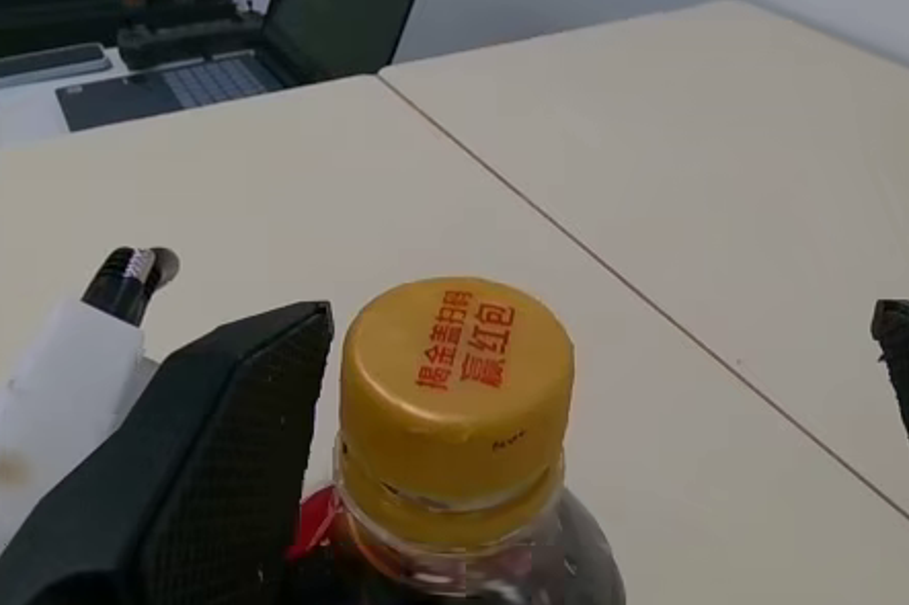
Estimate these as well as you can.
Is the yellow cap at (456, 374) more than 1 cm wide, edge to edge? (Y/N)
Y
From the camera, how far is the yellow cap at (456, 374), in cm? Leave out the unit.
9.5
